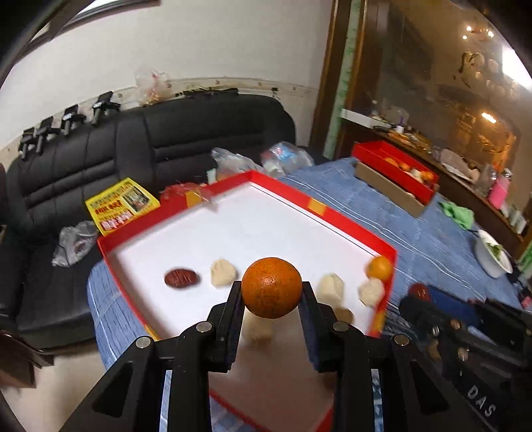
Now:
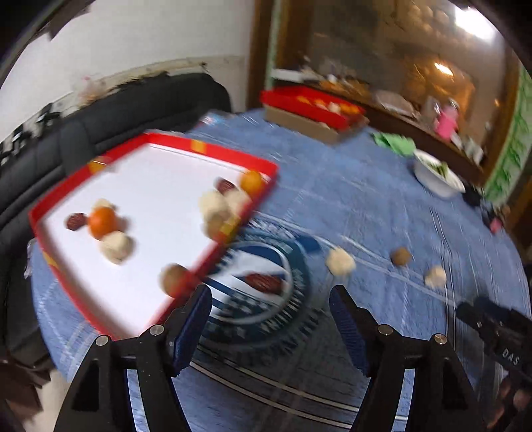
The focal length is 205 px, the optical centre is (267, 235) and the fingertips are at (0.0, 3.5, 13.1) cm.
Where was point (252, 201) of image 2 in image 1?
[385, 292]
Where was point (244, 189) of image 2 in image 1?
[379, 278]
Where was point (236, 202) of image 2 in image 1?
[376, 293]
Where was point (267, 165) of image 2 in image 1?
[390, 249]
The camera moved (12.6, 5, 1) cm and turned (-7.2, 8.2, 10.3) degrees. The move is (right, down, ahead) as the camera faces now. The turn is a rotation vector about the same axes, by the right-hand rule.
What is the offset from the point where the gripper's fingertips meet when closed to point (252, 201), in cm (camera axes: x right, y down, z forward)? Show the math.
In image 1: (385, 292)
Lens distortion: too large to triangulate
Depth: about 21.0 cm
Right of the camera = (x - centre x) * depth / focal length = (252 - 267) * 21.0 / 205 = -1.5 cm
Down from the camera = (y - centre y) * depth / focal length = (201 - 235) * 21.0 / 205 = -3.5 cm
Offset = (right, down, depth) - fingertips = (-1.5, -3.5, 21.0) - (0.0, 3.5, 13.1) = (-1.5, -7.0, 7.9) cm
Would the fingertips close on that exact spot? no
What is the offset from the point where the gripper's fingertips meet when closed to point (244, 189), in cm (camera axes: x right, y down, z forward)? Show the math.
In image 1: (379, 278)
Lens distortion: too large to triangulate
Depth: about 22.7 cm
Right of the camera = (x - centre x) * depth / focal length = (244 - 267) * 22.7 / 205 = -2.5 cm
Down from the camera = (y - centre y) * depth / focal length = (189 - 235) * 22.7 / 205 = -5.1 cm
Offset = (right, down, depth) - fingertips = (-2.5, -5.1, 22.7) - (0.0, 3.5, 13.1) = (-2.5, -8.6, 9.6) cm
Would the fingertips close on that exact spot? no
